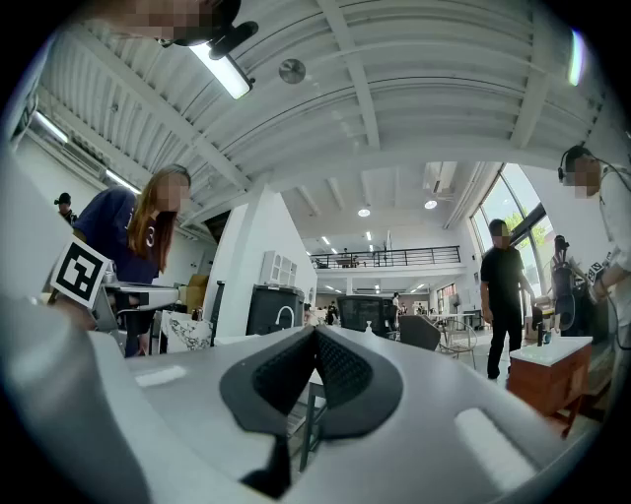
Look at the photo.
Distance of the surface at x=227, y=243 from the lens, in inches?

88.4

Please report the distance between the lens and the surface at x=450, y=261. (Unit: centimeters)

526.9

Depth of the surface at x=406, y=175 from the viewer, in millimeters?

4576

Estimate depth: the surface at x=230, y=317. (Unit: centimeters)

128.5

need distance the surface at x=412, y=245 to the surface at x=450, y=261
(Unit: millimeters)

1867

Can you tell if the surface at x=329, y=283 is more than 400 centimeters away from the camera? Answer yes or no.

Yes

